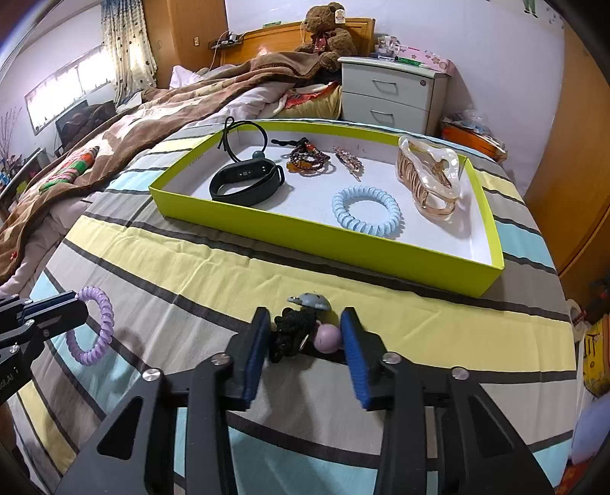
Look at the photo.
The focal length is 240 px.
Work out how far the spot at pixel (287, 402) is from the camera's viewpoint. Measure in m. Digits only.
0.101

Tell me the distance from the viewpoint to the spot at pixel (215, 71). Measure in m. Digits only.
1.314

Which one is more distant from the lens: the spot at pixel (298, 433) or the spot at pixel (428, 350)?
spot at pixel (428, 350)

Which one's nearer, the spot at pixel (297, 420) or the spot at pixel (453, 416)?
spot at pixel (453, 416)

